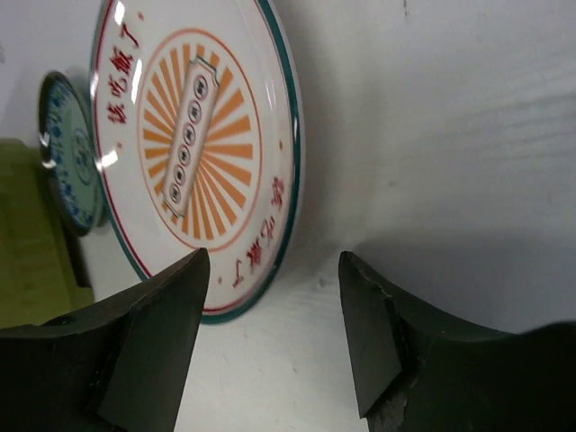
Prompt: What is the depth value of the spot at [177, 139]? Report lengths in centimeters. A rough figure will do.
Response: about 21 cm

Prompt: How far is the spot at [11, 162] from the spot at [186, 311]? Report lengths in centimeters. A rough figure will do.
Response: about 36 cm

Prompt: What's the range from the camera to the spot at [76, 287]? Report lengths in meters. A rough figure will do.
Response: about 0.39 m

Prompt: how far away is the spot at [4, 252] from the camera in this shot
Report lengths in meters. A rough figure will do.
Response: about 0.34 m

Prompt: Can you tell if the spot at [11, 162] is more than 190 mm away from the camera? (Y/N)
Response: Y

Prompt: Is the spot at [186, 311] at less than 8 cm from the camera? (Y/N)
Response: N

